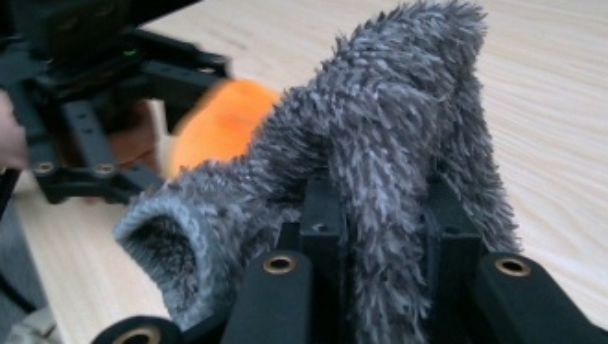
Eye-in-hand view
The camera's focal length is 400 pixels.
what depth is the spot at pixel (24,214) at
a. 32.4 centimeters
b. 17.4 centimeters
a
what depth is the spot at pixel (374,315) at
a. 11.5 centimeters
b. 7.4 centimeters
b
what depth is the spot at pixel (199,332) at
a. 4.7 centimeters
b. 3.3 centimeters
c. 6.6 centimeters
c
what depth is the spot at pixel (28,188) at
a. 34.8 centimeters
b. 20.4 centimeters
a
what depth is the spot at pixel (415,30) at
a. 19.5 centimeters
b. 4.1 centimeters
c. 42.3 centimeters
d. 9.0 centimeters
d
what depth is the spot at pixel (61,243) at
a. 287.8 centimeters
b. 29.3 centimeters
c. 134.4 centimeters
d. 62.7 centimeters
b
